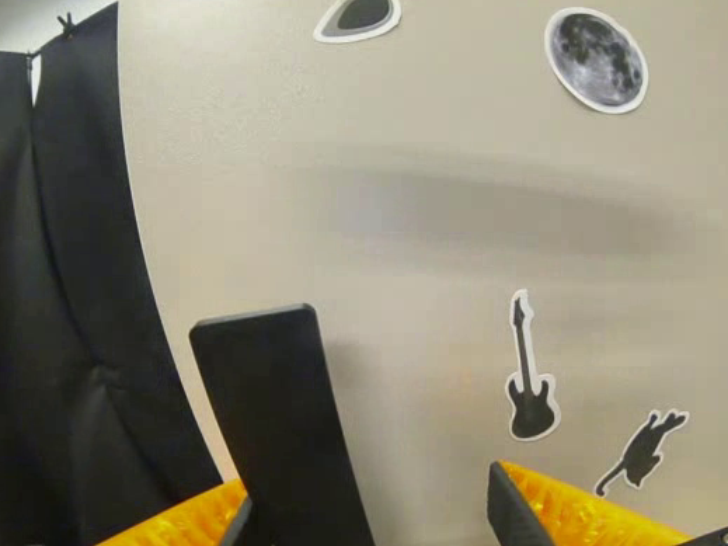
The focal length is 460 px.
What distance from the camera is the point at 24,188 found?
0.838 meters

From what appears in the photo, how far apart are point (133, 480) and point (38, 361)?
37.2 cm

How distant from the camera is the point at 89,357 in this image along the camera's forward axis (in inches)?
34.29

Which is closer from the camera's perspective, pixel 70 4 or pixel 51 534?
pixel 51 534

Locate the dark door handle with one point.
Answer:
[289,462]

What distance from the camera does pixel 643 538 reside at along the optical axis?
78mm

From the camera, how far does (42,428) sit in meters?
0.771

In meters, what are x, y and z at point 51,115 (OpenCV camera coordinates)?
(-0.756, -0.440, 0.861)

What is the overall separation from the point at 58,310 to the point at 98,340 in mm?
124

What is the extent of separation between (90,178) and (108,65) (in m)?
0.305

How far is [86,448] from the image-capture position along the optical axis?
81.0 centimetres

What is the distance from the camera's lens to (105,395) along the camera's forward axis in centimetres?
86.7

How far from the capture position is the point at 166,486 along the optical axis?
2.910 ft

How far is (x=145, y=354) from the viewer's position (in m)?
0.866

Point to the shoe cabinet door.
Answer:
(472, 223)

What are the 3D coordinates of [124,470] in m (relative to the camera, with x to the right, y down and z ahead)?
(-0.543, 0.505, 0.843)

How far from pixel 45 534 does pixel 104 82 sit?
3.955 feet
